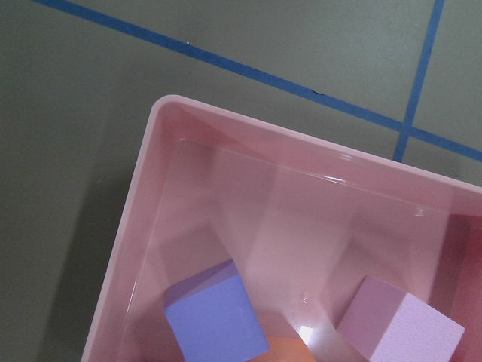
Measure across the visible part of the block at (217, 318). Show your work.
Physical size ≈ 6.0 cm
Edge pixels: (176, 337), (251, 304)
Apparent size = √((251 - 176)² + (337 - 304)²) = 82 px
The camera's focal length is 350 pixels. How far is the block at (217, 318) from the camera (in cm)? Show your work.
Distance = focal length · physical size / apparent size = 350 · 6.0 / 82 = 25.6 cm
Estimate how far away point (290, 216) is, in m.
0.342
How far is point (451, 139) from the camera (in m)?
0.374
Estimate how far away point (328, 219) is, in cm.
34.7
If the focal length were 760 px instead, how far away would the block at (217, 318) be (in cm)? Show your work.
Distance = focal length · physical size / apparent size = 760 · 6.0 / 82 = 55.6 cm
